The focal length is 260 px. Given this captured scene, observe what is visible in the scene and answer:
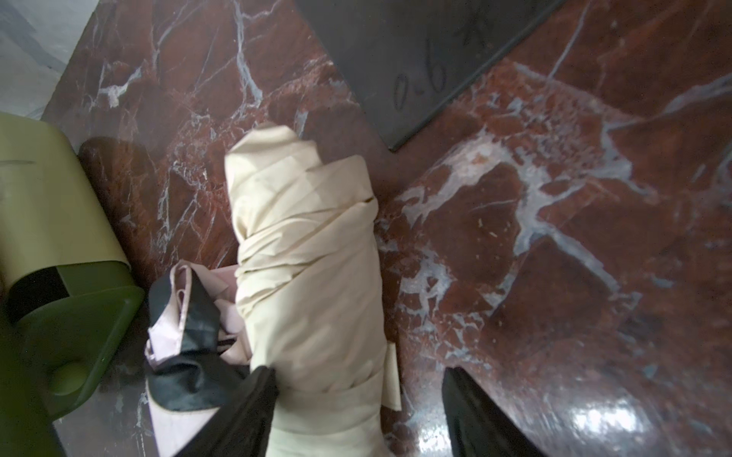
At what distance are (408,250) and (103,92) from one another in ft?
1.166

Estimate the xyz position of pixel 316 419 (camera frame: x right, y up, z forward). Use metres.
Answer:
(-0.015, -0.064, 0.093)

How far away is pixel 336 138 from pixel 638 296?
0.472 feet

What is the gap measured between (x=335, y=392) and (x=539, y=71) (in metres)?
0.142

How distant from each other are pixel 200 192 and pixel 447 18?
0.194 metres

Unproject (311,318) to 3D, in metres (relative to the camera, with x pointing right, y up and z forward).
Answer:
(-0.016, -0.029, 0.091)

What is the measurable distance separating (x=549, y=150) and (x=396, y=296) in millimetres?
89

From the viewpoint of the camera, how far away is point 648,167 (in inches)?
3.56

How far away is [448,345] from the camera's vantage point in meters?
0.121

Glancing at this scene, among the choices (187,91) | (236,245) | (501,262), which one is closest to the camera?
(501,262)

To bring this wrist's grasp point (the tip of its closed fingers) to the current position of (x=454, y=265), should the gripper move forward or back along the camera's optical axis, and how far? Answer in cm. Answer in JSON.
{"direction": "forward", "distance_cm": 2.4}

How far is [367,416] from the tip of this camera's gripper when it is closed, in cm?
1.8

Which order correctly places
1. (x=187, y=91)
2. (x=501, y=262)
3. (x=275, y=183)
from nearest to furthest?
(x=275, y=183)
(x=501, y=262)
(x=187, y=91)

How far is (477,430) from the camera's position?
6.9 cm

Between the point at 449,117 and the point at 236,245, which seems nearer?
the point at 449,117

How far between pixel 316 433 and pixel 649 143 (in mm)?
153

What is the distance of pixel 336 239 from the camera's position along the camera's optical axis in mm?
92

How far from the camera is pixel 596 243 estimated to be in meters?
0.097

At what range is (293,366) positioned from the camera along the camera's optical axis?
0.089 metres

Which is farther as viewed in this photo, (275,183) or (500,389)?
(500,389)

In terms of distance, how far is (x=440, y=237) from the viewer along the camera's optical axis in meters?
0.122

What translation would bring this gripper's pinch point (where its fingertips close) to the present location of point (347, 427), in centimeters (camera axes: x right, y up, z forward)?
(-0.5, -1.8, 0.0)

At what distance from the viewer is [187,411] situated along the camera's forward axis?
112 millimetres

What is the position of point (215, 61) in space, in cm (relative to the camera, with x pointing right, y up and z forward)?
(-10.6, 11.7, 19.1)

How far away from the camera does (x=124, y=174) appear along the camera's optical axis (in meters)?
0.252

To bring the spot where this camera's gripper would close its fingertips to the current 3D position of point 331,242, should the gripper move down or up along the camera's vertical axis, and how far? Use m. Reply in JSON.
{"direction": "up", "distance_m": 0.047}

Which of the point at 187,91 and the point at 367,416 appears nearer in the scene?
the point at 367,416
